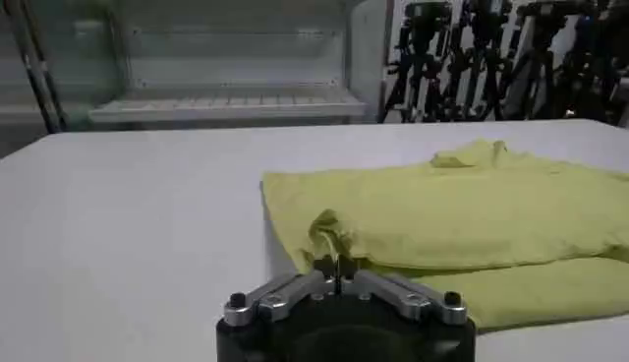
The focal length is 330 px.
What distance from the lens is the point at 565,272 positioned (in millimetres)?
282

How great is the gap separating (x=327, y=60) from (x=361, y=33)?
257 millimetres

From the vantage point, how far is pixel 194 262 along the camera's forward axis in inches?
11.66

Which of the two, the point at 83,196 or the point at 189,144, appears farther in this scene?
the point at 189,144

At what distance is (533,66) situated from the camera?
4.391ft

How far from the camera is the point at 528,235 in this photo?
12.82 inches

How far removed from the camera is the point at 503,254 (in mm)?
303

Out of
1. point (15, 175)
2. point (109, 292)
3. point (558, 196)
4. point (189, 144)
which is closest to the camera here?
point (109, 292)

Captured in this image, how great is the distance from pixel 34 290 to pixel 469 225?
399mm

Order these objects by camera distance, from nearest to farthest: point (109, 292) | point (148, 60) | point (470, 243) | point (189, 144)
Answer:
point (109, 292)
point (470, 243)
point (189, 144)
point (148, 60)

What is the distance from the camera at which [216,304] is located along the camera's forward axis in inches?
9.93

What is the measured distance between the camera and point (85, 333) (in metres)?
0.226

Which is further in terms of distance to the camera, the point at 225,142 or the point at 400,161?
the point at 225,142

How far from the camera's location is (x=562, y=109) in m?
1.289

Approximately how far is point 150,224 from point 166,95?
1.016 metres

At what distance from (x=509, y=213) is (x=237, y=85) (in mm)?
1248

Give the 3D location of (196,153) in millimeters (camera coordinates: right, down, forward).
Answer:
(-198, -52, 536)

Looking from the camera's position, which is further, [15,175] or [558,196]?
[15,175]

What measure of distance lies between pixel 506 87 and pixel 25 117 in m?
1.820

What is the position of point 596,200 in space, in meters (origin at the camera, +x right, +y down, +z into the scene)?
(0.338, 0.018, 0.388)

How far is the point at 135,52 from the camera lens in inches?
50.51

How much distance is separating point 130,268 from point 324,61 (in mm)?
1294

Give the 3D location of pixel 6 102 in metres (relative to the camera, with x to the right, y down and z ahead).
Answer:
(-0.931, -0.248, 0.973)
